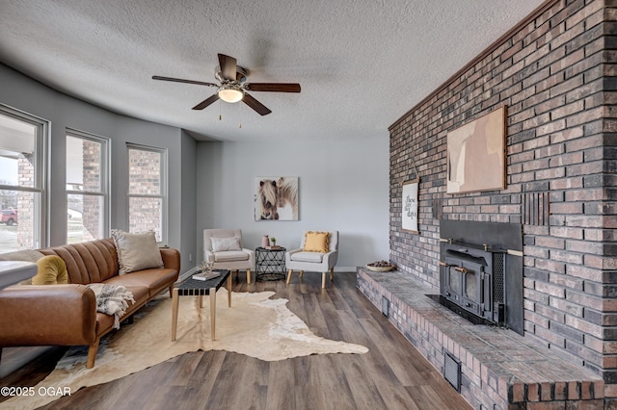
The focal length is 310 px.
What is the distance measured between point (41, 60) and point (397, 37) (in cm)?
318

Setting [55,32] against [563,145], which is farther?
[55,32]

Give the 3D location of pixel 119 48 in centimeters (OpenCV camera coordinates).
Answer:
(-160, -132, 262)

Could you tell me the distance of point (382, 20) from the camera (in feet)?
7.18

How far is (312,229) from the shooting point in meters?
6.06

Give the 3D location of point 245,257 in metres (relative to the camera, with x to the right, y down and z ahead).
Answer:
(-1.03, 0.85, 5.04)

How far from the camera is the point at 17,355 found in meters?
2.55

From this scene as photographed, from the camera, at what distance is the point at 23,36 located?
2455mm

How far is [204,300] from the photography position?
4.06 m

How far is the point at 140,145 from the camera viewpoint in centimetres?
483

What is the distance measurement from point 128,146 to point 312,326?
385 cm

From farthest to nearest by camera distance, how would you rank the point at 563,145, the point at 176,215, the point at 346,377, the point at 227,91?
the point at 176,215 → the point at 227,91 → the point at 346,377 → the point at 563,145

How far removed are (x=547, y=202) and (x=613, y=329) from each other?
2.49 ft

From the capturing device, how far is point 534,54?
6.87 ft

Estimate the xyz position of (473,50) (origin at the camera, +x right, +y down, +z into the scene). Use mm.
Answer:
(1385, -1297, 2596)

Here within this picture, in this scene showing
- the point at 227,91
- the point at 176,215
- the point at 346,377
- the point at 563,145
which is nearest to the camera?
the point at 563,145

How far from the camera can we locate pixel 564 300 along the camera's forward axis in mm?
1835

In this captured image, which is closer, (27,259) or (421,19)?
(421,19)

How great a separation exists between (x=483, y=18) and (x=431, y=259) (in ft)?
7.60

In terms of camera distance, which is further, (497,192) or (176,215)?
(176,215)

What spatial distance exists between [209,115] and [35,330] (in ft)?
10.3

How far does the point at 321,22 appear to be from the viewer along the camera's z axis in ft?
7.29

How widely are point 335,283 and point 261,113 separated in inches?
119
